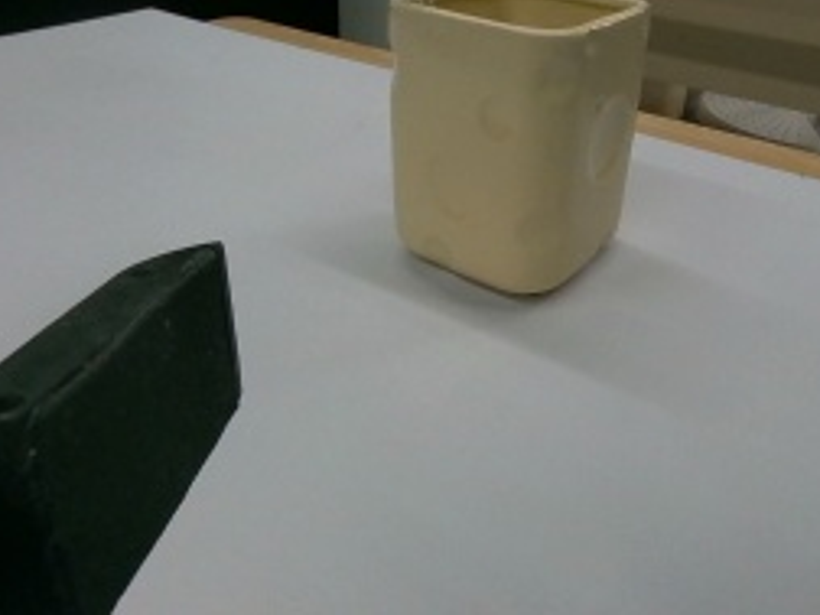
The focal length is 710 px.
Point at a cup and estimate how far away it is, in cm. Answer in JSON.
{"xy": [515, 131], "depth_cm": 24.3}
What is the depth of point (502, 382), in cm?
24.2
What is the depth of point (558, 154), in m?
0.250
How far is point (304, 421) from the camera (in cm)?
22.1
